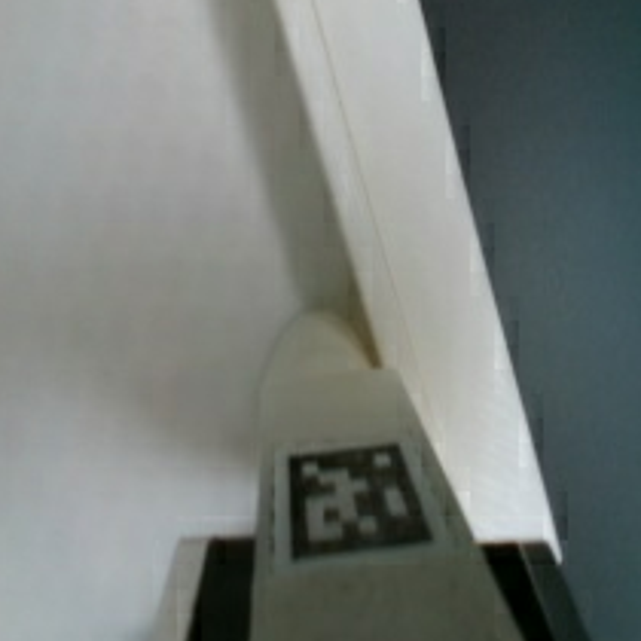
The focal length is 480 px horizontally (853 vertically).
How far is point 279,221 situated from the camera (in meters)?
0.132

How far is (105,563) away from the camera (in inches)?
5.48

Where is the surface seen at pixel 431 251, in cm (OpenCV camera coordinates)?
(2.5, -0.9, 10.9)

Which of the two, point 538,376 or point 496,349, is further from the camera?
point 538,376

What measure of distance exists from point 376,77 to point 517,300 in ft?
0.219

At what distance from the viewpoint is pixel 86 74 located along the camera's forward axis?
0.123m

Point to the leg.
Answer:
(349,468)

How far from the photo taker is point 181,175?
128 millimetres

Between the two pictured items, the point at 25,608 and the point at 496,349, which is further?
the point at 25,608

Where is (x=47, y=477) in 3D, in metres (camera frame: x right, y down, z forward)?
(-0.075, 0.024, 0.135)

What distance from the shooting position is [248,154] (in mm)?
129

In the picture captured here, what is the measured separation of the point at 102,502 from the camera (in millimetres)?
137

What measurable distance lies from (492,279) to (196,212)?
0.086 metres

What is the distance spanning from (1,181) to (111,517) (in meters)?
0.057

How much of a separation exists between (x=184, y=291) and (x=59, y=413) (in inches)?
1.53

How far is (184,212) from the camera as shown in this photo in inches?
5.08

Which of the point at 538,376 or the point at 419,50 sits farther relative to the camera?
the point at 538,376

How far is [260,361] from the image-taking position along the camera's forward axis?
0.446ft
